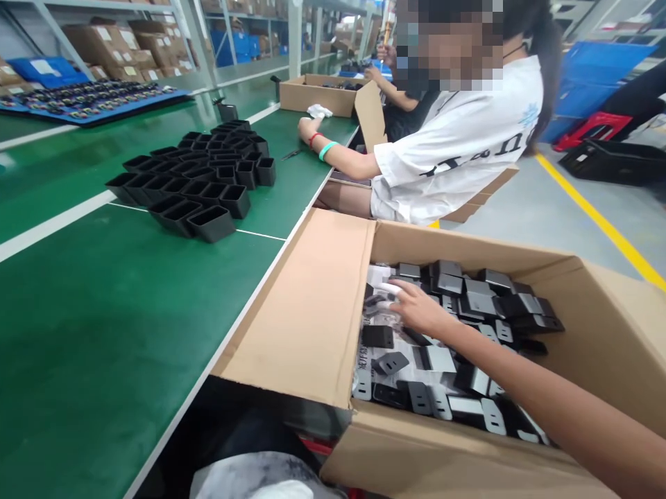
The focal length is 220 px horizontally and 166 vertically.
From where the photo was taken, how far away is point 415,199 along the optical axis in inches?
26.40

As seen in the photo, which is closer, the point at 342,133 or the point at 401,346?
the point at 401,346

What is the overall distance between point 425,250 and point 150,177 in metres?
0.64

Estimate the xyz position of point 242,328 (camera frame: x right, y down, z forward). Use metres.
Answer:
(-0.124, 0.143, 0.286)

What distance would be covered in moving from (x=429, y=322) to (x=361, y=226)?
0.26m

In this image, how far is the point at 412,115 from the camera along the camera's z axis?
127.9 cm

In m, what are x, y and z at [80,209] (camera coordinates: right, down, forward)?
(-0.455, -0.096, 0.339)

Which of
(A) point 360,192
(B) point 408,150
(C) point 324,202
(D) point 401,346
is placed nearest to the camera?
(B) point 408,150

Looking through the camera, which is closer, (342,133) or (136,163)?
(136,163)

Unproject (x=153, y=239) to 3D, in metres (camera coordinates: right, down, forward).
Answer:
(-0.286, -0.022, 0.315)

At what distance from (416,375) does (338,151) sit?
68.4cm

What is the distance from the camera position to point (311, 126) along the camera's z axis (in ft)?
1.90

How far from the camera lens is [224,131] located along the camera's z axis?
0.52m

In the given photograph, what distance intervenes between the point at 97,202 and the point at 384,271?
688mm

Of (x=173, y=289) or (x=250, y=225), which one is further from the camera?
(x=250, y=225)

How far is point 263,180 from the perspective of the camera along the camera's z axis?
443 millimetres

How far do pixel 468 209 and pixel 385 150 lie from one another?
1226mm

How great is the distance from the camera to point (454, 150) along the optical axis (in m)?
0.47

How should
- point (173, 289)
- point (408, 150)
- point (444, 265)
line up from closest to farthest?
point (173, 289), point (408, 150), point (444, 265)

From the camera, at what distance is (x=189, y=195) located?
1.060 ft

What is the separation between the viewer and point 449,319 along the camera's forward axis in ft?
1.24

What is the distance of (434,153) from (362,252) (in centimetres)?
30.9

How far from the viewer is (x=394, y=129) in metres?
1.34
